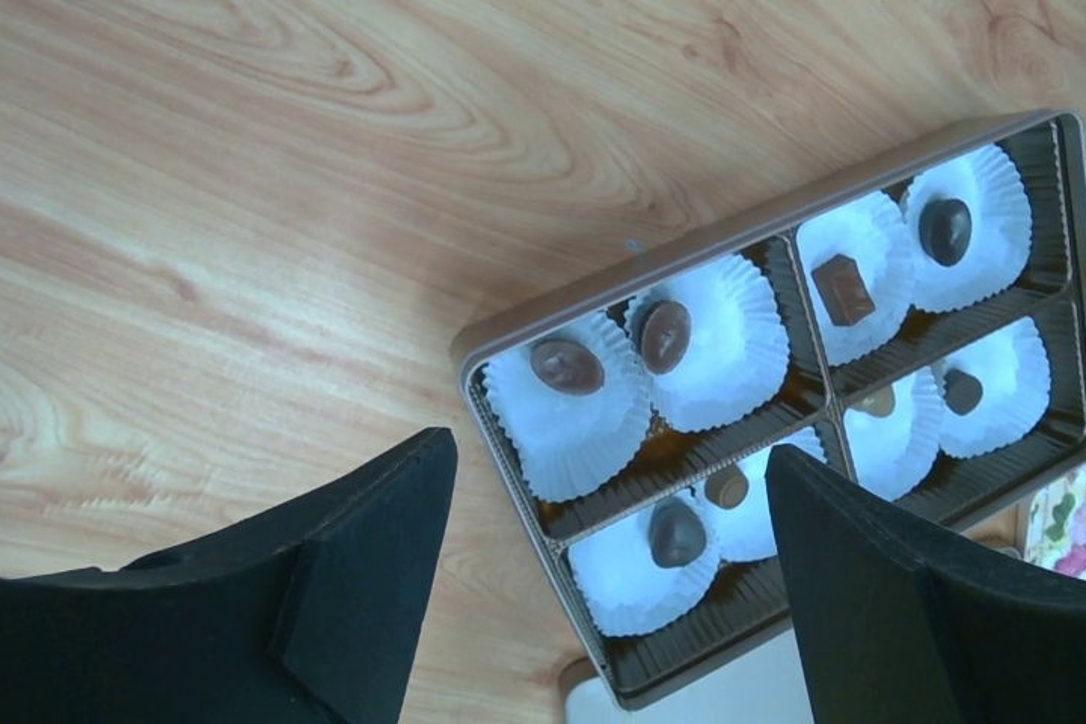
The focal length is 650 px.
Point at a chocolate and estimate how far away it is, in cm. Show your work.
Location: (837, 279)
Edge pixels: (828, 260), (857, 321)
Size in the image = √((857 - 828)² + (321 - 260)²) = 68 px
Real size ≈ 3.7 cm
Distance = focal length · real size / size in the image = 650 · 3.7 / 68 = 35.4 cm
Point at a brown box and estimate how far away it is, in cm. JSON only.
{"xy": [646, 664], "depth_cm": 34.0}
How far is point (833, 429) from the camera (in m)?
0.327
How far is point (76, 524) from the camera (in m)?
0.282
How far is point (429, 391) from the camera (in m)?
0.312
